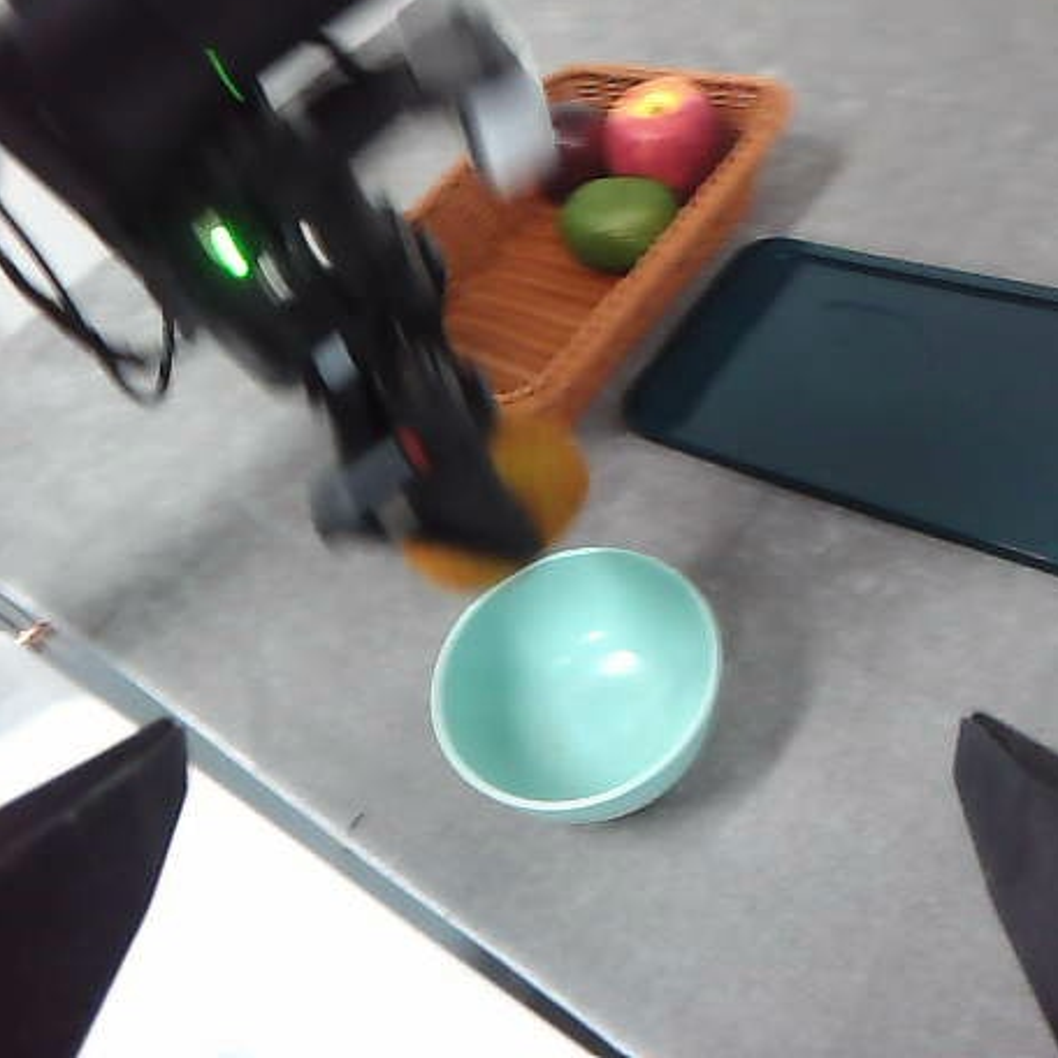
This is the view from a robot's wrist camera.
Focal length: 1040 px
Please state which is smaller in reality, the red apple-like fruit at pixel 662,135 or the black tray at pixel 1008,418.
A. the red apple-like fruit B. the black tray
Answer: A
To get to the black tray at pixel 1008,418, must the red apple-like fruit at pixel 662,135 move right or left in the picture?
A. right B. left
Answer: A
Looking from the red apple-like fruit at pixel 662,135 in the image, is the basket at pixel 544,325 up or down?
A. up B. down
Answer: B
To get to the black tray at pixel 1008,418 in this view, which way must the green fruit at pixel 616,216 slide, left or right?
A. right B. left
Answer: A
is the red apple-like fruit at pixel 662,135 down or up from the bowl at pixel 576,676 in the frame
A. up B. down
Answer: A
